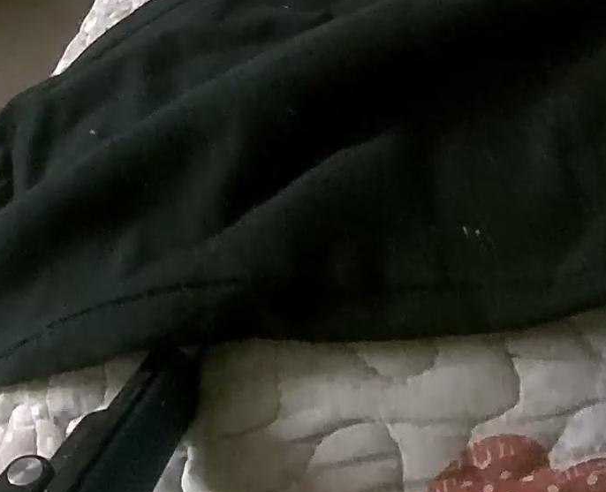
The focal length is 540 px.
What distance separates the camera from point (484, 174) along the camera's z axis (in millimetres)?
116

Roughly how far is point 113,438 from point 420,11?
11.6 cm

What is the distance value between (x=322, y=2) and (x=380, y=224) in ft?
0.270

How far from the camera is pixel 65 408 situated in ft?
0.394

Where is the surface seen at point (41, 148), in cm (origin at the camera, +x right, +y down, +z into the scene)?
(-8.7, -2.9, 16.2)

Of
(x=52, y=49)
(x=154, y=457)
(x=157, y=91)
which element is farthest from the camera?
(x=52, y=49)

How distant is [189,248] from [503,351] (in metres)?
0.069

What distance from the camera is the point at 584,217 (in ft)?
0.351

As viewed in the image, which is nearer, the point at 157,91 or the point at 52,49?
the point at 157,91

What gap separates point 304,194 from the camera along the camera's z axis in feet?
0.375

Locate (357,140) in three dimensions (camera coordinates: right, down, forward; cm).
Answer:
(1.2, -2.4, 12.1)

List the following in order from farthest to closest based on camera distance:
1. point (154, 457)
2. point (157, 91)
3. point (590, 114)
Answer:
1. point (157, 91)
2. point (590, 114)
3. point (154, 457)

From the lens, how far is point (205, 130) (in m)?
0.125

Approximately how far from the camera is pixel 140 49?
162 millimetres

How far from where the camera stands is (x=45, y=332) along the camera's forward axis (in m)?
0.124

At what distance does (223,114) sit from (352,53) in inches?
1.31

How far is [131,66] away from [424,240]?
109 millimetres

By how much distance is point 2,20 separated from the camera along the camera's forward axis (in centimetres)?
88.1

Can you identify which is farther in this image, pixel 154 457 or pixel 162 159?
pixel 162 159

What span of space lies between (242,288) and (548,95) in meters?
0.087

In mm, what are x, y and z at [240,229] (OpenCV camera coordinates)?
(-13, -3, 114)

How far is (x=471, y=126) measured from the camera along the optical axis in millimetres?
121

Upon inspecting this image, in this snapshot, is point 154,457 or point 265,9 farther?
point 265,9
